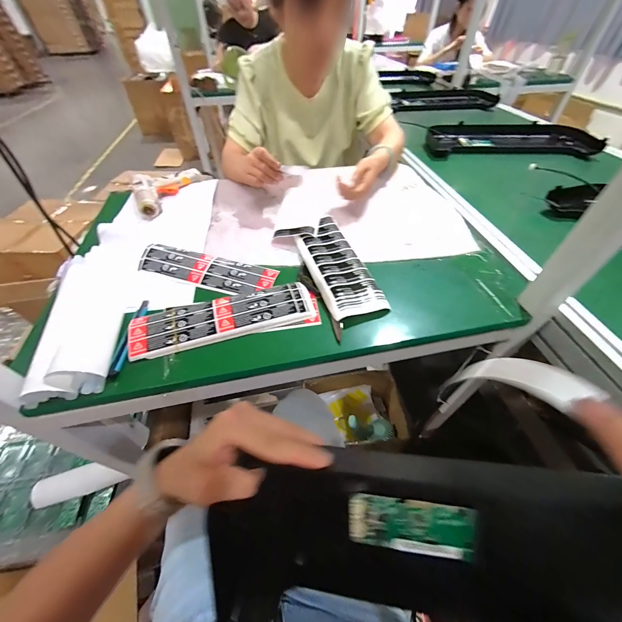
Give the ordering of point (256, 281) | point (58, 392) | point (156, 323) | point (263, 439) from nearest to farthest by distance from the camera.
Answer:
1. point (263, 439)
2. point (58, 392)
3. point (156, 323)
4. point (256, 281)

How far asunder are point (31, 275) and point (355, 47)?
6.784ft

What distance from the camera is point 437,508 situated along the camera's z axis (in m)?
0.222

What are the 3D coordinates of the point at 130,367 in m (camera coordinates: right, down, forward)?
(-0.248, 0.078, 0.382)

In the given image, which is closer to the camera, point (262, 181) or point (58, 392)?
point (58, 392)

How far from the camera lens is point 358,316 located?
0.423 meters

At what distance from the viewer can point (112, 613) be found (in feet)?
2.391

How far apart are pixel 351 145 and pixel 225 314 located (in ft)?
2.331

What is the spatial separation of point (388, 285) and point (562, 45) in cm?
239.6

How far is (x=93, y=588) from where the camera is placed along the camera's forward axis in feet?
0.799

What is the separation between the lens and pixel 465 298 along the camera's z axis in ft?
1.545

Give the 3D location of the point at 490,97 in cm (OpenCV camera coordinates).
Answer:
(77.0, -91.5, 118.9)

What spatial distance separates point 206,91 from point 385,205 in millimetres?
1538

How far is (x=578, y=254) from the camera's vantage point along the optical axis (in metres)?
0.351

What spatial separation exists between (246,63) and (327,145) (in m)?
0.281

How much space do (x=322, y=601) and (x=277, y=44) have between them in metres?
1.097

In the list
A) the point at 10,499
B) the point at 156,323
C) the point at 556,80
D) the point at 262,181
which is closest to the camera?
the point at 156,323

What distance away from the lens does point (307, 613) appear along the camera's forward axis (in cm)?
33.7

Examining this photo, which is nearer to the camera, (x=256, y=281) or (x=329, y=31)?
(x=256, y=281)

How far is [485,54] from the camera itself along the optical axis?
187.7 centimetres

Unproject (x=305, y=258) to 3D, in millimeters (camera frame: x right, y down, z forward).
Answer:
(-10, -97, 506)

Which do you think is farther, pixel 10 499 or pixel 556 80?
pixel 556 80

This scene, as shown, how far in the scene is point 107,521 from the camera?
23.2 centimetres
